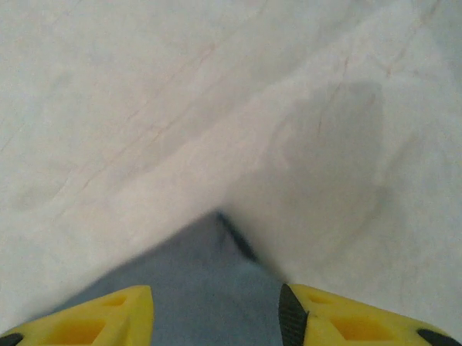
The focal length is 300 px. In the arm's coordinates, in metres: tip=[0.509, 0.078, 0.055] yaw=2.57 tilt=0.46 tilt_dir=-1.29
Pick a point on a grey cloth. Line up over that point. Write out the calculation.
Grey cloth: pixel (215, 299)
Where the gripper would land: (246, 256)
Offset right in the image ≈ -0.014 m
Offset up in the image ≈ -0.022 m
Image right, in the arm's axes = (cos(yaw), sin(yaw)) = (cos(2.57), sin(2.57)) = (-0.841, 0.541)
Image up, in the arm's axes = (-sin(yaw), cos(yaw)) = (-0.541, -0.841)
Move = offset right × image right + offset up × image up = -0.014 × (-0.841, 0.541) + (-0.022) × (-0.541, -0.841) = (0.024, 0.011) m
New position = tip + move = (0.509, 0.078) + (0.024, 0.011) = (0.533, 0.089) m
Distance to move = √(0.024² + 0.011²) = 0.026 m
Already lined up (within 0.02 m)? 0.026 ≥ 0.02, so no
